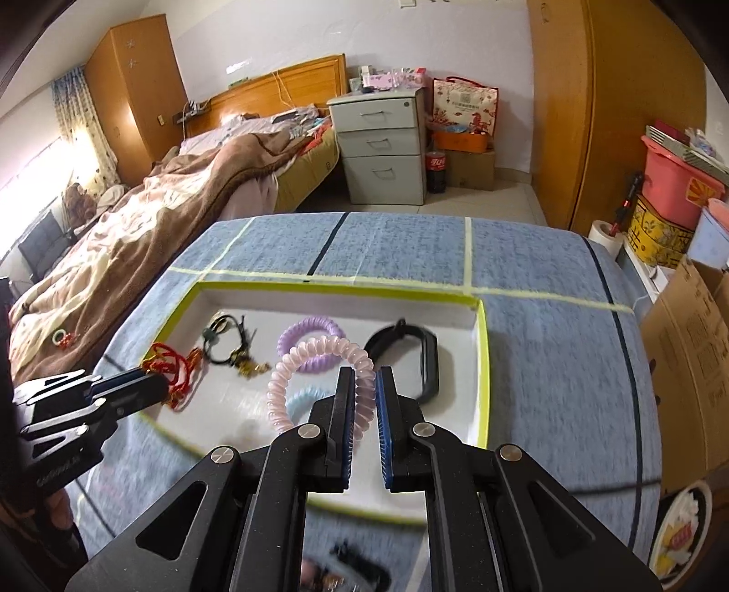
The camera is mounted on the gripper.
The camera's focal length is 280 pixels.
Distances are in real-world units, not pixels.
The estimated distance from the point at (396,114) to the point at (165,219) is 965 millimetres.
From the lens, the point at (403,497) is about 136 millimetres away.
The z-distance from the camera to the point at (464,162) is 1259 millimetres.
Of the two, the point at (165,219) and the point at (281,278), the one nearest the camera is the point at (281,278).
